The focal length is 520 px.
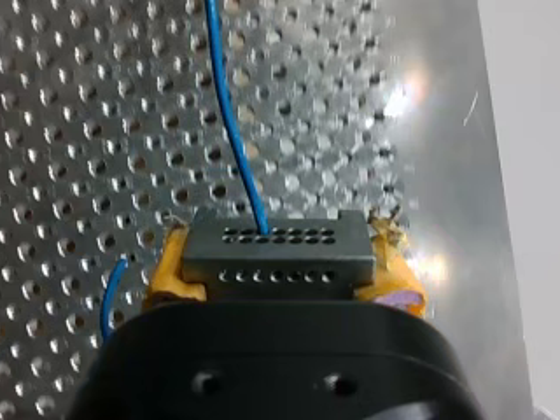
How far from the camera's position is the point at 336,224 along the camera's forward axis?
0.128 meters

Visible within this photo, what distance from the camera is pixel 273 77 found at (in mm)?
282

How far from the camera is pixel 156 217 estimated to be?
0.275 metres

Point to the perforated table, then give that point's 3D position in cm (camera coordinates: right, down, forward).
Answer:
[13,132], at (-13.8, -4.0, 27.3)

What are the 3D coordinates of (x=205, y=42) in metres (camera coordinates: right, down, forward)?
(-0.040, -0.089, 0.280)

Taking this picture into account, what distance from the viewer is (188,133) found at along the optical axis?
278 millimetres

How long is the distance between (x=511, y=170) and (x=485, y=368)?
0.356 ft

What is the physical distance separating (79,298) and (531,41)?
0.281 m

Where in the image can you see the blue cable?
(230,112)

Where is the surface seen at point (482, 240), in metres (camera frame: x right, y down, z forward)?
(0.109, 0.017, 0.283)

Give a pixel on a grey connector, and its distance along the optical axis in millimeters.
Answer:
(275, 247), 119 millimeters

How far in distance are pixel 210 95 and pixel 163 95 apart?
25 mm

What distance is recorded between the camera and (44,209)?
271mm

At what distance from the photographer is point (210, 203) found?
27.6cm

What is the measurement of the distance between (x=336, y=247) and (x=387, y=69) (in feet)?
0.631

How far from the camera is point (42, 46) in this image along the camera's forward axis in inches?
10.84

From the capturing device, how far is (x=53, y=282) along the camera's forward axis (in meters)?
0.269
